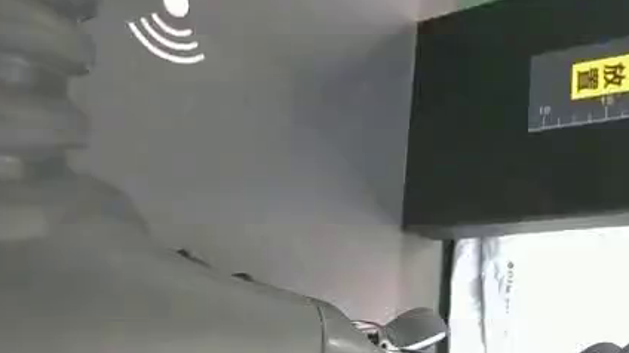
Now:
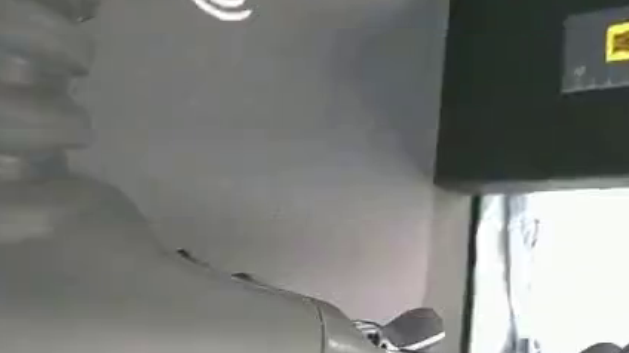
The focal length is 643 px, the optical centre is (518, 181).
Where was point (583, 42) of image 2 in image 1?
[548, 81]
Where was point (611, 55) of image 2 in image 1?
[577, 93]
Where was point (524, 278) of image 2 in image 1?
[500, 325]
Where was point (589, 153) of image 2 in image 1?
[557, 192]
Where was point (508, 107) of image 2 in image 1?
[475, 148]
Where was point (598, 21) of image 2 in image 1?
[563, 60]
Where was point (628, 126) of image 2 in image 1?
[594, 164]
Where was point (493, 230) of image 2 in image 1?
[467, 278]
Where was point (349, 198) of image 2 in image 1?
[309, 243]
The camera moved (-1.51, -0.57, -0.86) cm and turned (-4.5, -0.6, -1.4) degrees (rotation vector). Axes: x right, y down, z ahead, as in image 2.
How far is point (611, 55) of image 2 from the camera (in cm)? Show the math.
Same point in image 1: (577, 93)
Lens distortion: small
Without the rotation = (577, 93) rotated by (4.5, 0.6, 1.4) degrees = (587, 42)
Disparity in x = 587 - 611 = -24 px
Pixels from centre = 587 - 518 = 69 px
Depth = (focal length · move right - pixels from centre · move ahead) / disparity = (643 · (-1.51) - 69 · (-0.86)) / (-24) = (-970.93 - (-59.34)) / (-24) = -911.59 / (-24) = 38.0 cm
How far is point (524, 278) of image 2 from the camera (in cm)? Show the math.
Same point in image 1: (500, 325)
Lens distortion: small
Without the rotation = (500, 325) rotated by (4.5, 0.6, 1.4) degrees = (504, 272)
Disparity in x = 504 - 524 = -20 px
Pixels from centre = 504 - 518 = -14 px
Depth = (focal length · move right - pixels from centre · move ahead) / disparity = (643 · (-1.51) - (-14) · (-0.86)) / (-20) = (-970.93 - 12.04) / (-20) = -982.97 / (-20) = 49.1 cm
